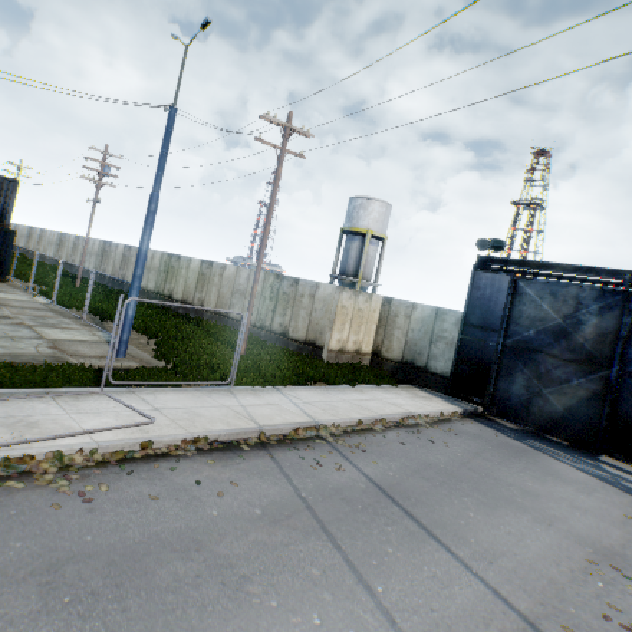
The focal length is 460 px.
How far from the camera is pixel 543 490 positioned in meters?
11.3

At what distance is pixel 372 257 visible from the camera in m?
43.1

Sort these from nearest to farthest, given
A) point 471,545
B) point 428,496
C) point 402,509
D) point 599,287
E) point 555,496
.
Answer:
1. point 471,545
2. point 402,509
3. point 428,496
4. point 555,496
5. point 599,287

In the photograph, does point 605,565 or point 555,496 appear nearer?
point 605,565

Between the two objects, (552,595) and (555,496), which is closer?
(552,595)

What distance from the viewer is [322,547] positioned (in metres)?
6.61

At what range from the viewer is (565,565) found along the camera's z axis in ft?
25.9

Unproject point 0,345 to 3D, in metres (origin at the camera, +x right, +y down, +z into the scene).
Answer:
(-8.56, 0.79, 12.02)

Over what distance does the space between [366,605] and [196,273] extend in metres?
24.4

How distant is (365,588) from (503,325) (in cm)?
1510

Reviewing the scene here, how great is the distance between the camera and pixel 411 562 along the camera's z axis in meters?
6.82

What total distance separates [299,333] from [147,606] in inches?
674

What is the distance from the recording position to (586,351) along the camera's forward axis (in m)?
17.1

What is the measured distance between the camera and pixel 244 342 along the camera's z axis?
1766cm

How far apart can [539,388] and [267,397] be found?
10819 millimetres

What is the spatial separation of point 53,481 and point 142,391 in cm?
448

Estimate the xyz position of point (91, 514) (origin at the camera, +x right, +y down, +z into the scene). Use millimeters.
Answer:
(-2921, 2555, 5993)

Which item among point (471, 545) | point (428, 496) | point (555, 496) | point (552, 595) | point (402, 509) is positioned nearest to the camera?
point (552, 595)

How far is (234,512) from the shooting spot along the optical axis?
274 inches

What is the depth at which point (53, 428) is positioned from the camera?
25.4 feet

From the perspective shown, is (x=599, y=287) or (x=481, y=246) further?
(x=481, y=246)

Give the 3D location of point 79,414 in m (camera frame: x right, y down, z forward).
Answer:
(-4.51, 1.85, 8.64)

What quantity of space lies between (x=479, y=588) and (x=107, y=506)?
510cm
